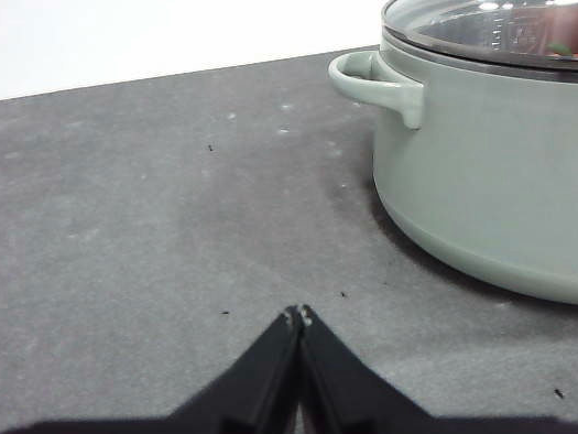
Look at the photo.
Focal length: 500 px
[INFO] pixel (304, 357) camera depth: 4 inches
[INFO] pixel (54, 107) distance from viewpoint: 27 inches
[INFO] range to pixel (546, 290): 10 inches
[INFO] pixel (120, 97) camera range: 27 inches
